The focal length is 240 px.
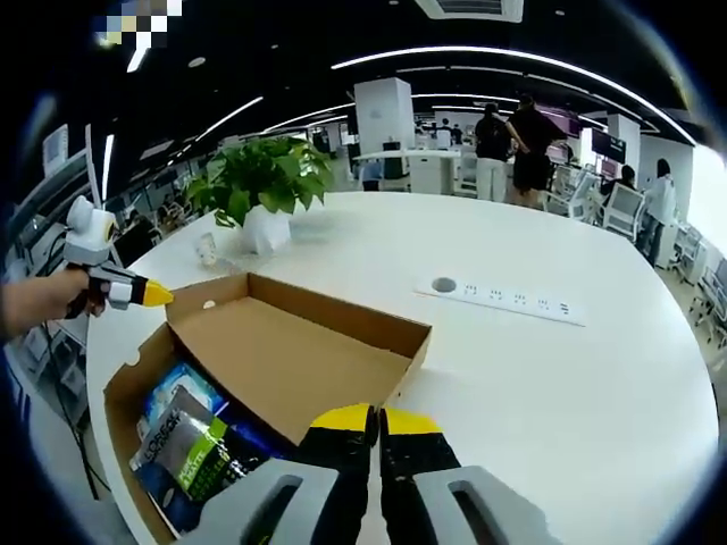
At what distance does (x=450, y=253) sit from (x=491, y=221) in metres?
0.249

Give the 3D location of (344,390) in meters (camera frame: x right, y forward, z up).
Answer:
(-0.024, 0.186, -0.080)

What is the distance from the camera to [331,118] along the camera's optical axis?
4722 mm

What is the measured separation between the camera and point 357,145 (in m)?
4.589

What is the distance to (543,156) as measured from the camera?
1704 millimetres

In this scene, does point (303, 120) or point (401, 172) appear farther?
point (303, 120)

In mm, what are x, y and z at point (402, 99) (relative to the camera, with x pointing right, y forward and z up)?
(623, 3835, 4115)

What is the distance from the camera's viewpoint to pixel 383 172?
3757 millimetres

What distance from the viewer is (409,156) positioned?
2.628m

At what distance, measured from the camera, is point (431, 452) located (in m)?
0.067

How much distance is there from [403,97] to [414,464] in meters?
5.710

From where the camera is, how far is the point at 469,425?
19.4 centimetres

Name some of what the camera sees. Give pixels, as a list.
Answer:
- shoe box (124, 392)
- blue packet (170, 392)

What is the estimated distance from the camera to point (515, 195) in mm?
2182

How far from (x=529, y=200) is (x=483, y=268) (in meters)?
2.466

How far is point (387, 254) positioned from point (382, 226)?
0.539ft

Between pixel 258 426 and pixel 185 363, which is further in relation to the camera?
pixel 185 363

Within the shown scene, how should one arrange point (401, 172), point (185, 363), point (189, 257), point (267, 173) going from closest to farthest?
point (185, 363) → point (267, 173) → point (189, 257) → point (401, 172)
